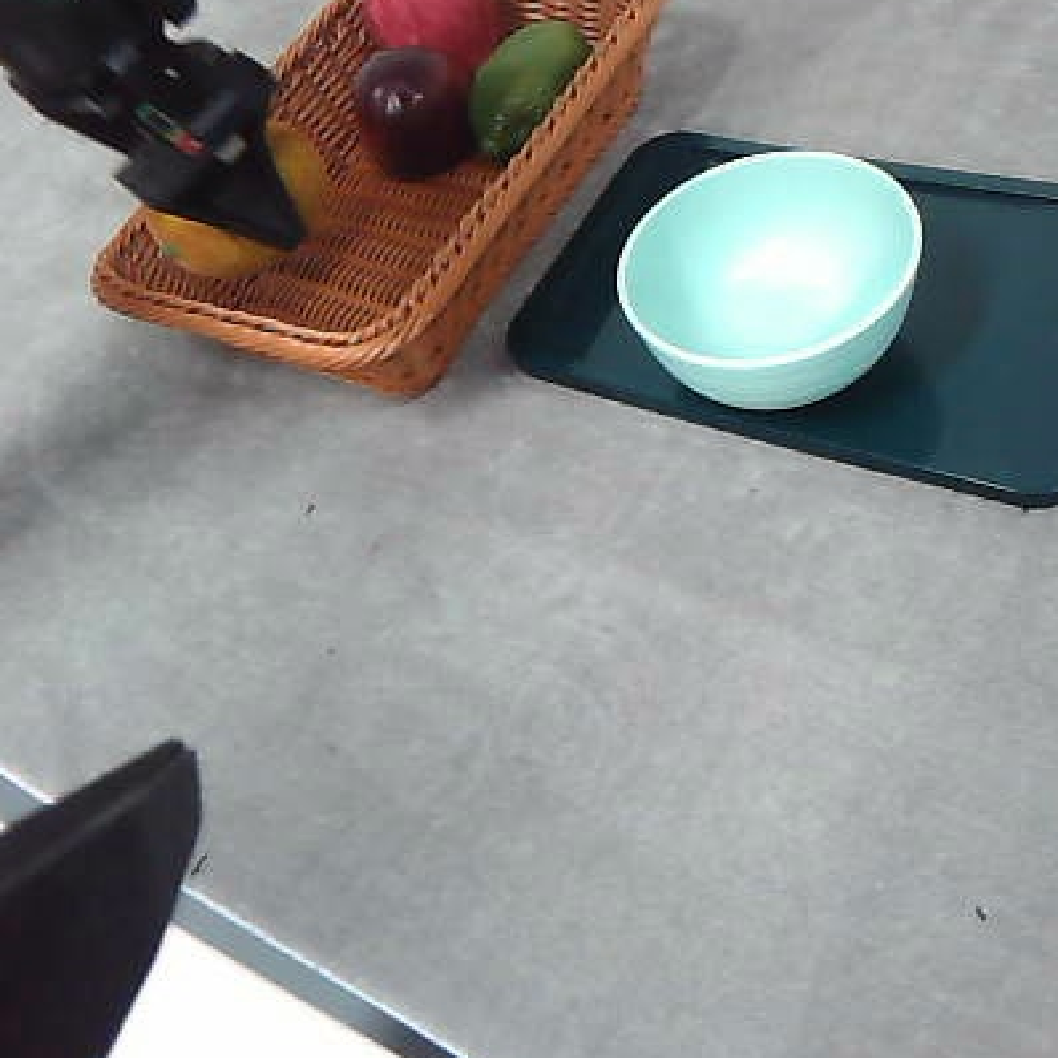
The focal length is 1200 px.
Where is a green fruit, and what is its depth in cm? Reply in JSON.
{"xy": [519, 81], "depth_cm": 57.9}
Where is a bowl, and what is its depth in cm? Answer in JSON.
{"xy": [766, 277], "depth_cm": 52.4}
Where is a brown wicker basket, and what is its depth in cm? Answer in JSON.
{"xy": [447, 259], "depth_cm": 51.1}
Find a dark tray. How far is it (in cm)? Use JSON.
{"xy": [998, 397], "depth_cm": 47.1}
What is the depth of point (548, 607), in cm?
46.7
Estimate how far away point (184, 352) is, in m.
0.612
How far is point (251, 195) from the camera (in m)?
0.528
